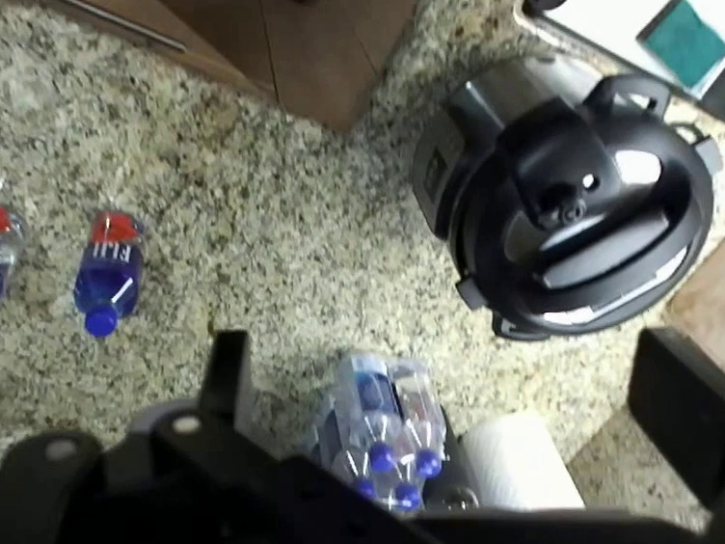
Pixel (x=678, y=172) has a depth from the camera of 61.2 cm.
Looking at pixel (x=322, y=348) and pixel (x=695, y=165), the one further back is pixel (x=322, y=348).
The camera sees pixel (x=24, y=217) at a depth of 79.9 cm.
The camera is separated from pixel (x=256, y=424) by 104.0 cm.
